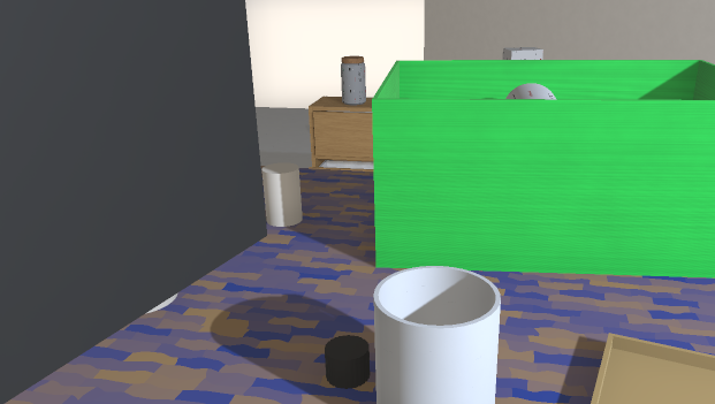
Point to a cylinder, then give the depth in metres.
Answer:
(282,193), 0.712 metres

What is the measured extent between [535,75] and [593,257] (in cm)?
29.0

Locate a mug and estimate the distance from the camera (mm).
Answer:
(436, 361), 353 mm

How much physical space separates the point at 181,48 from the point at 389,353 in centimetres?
22.1

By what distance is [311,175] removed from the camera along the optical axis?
90.6 centimetres

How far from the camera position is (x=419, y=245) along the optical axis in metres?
0.603

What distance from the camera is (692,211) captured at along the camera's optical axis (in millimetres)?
551

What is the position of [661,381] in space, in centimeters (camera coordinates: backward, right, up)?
(-42.5, 21.6, -12.8)

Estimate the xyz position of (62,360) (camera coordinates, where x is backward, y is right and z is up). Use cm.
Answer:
(-32.7, -15.3, -8.3)

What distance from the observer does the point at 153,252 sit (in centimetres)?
37.4

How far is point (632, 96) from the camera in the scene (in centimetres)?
76.6

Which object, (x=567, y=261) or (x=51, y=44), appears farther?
(x=567, y=261)

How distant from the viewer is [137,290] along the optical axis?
36.7cm

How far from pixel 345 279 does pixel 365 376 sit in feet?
0.532

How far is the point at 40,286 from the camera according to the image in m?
0.310

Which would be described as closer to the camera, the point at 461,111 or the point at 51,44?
the point at 51,44

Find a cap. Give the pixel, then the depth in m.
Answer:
(347,361), 0.432 m

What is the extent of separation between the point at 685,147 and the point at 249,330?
412mm

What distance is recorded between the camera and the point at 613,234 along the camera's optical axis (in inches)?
22.42
